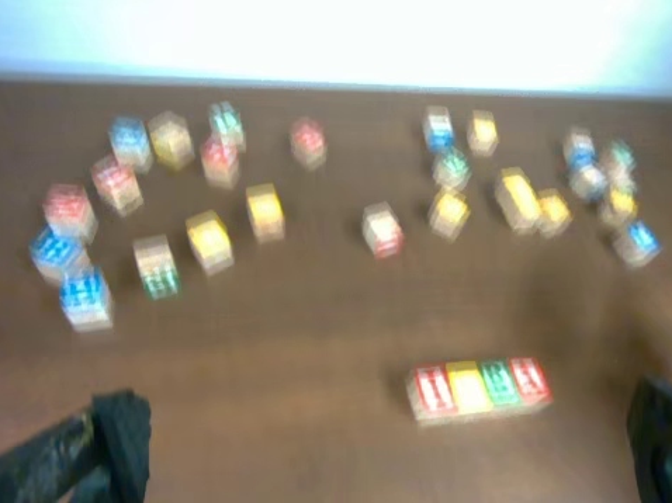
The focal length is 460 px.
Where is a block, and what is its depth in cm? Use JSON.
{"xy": [210, 242], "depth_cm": 44.6}
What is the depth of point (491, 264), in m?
0.532
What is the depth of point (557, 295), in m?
0.521
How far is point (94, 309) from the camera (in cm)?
39.3
